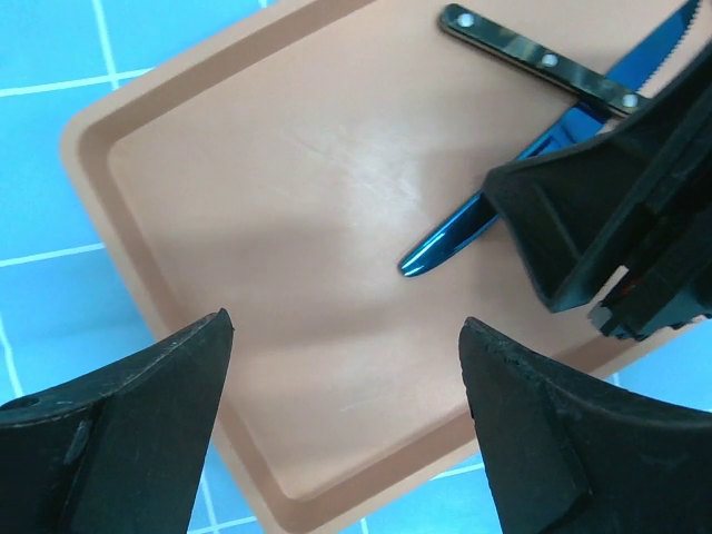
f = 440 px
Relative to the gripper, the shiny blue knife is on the right.
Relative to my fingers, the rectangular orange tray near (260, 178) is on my left.
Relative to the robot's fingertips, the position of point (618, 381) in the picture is lower.
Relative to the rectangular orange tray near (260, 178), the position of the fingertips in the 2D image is lower.
